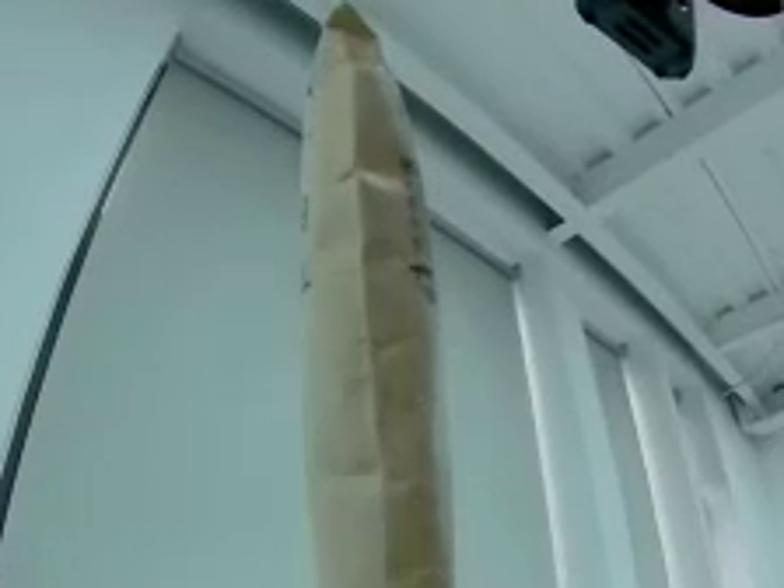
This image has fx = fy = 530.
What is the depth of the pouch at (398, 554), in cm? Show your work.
True size ≈ 2.2 cm
Edges: (314, 560), (450, 551)
Apparent size = √((450 − 314)² + (560 − 551)²) = 136 px
Distance from the camera = focal length × true size / apparent size = 530 × 2.2 / 136 = 8.6 cm
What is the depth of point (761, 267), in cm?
270.8
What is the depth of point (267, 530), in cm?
97.9
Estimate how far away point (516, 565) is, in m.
1.468
